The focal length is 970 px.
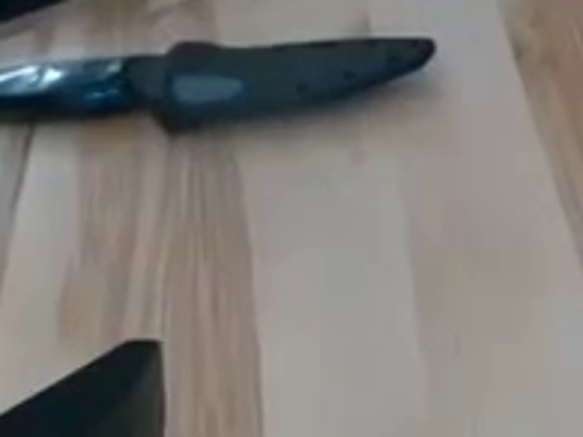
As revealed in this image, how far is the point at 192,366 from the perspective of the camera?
267mm

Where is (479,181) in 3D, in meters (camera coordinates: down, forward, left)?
(-0.011, 0.274, -0.054)

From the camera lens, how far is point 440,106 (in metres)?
0.299

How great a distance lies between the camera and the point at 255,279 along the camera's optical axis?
279mm

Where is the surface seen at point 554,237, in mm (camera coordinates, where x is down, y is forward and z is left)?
(5, 252, -69)

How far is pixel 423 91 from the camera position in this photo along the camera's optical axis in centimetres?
30.6

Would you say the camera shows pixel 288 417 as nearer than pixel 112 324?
Yes

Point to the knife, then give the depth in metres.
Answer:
(189, 76), 0.329 metres

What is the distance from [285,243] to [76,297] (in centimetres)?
6.9

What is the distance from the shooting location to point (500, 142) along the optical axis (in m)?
0.280

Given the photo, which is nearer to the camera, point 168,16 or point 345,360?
point 345,360

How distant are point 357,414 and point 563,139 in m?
0.099

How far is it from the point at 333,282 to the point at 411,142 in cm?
5.4

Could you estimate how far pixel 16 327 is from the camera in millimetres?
301

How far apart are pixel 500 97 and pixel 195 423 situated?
0.132 metres

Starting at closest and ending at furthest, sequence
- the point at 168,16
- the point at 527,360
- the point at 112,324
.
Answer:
the point at 527,360
the point at 112,324
the point at 168,16

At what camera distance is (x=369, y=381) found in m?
0.243

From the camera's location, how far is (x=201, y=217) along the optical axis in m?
0.304
